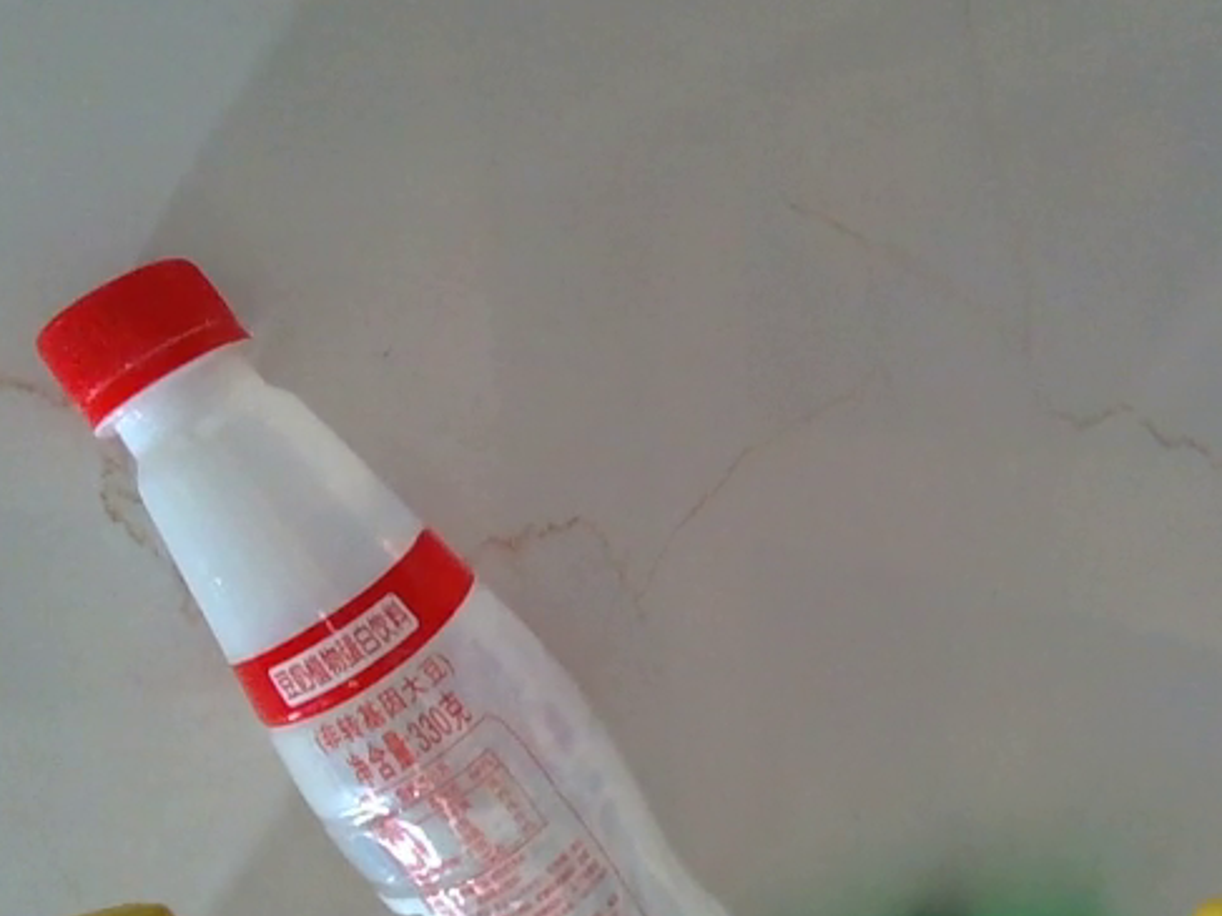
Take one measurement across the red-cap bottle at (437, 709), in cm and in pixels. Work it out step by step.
Real size: about 5.0 cm
Edge pixels: (314, 812), (530, 632)
Size in the image = sqrt((530 - 314)^2 + (812 - 632)^2) = 281 px
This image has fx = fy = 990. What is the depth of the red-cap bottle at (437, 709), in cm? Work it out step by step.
Distance from the camera = focal length * real size / size in the image = 990 * 5.0 / 281 = 17.6 cm
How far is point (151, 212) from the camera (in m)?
0.179
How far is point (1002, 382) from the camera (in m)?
0.283
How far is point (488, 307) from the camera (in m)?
0.210
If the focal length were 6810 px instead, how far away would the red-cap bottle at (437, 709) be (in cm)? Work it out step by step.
Distance from the camera = focal length * real size / size in the image = 6810 * 5.0 / 281 = 121.2 cm
